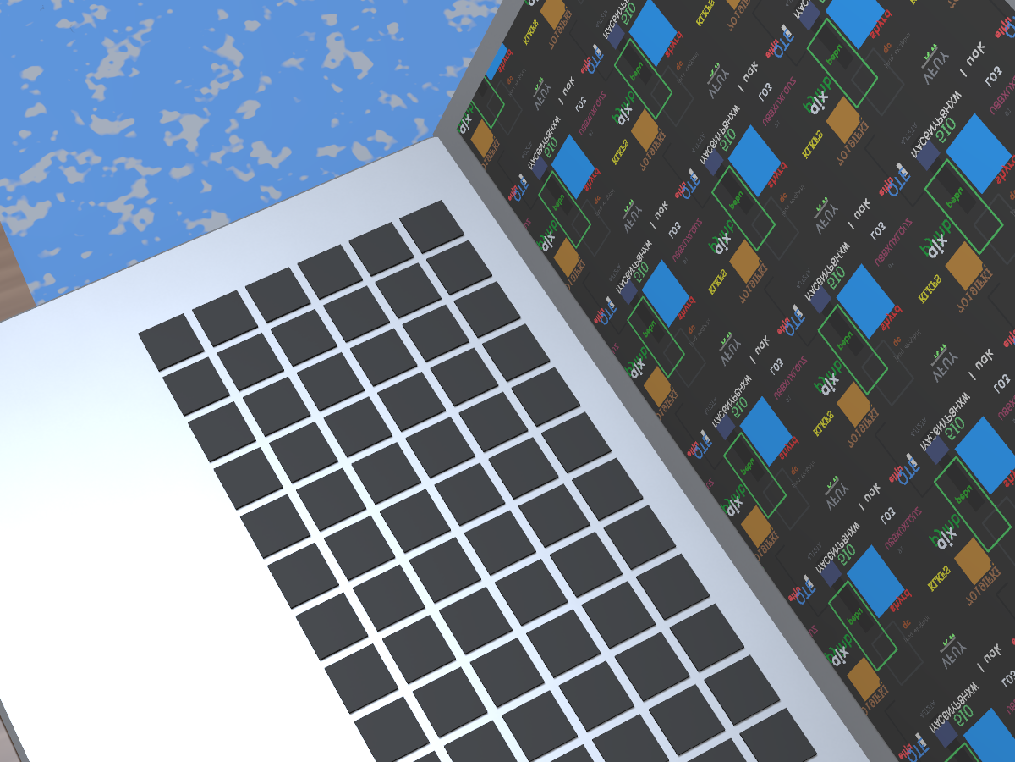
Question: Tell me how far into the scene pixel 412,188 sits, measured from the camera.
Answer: 67.6 cm

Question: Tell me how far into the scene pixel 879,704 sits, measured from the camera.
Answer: 56.4 cm

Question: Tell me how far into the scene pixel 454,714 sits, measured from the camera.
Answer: 57.5 cm

